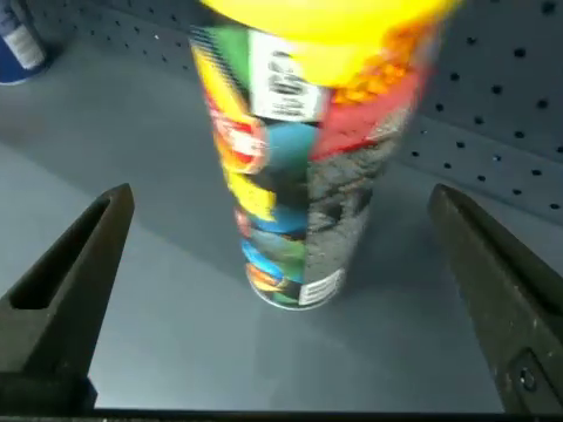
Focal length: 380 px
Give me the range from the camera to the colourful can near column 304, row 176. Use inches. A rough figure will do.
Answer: 5 in.
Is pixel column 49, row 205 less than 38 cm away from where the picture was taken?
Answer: Yes.
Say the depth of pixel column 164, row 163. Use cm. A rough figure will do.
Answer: 31 cm.
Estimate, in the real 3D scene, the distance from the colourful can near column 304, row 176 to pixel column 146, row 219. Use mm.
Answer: 189 mm.
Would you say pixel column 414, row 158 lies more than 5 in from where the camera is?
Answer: Yes.
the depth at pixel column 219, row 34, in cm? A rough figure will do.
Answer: 9 cm.
